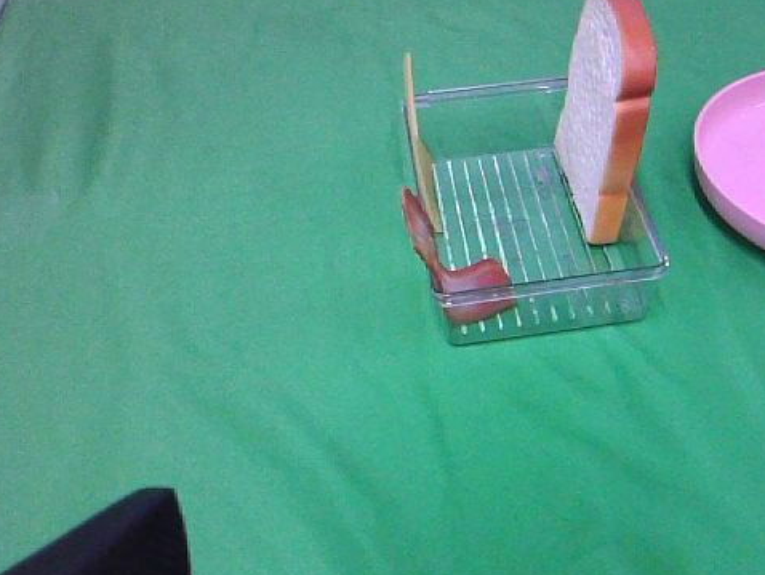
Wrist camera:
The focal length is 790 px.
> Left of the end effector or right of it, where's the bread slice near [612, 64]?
For the bread slice near [612, 64], it's right.
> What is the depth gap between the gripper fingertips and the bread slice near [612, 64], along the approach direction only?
36.4 centimeters ahead.
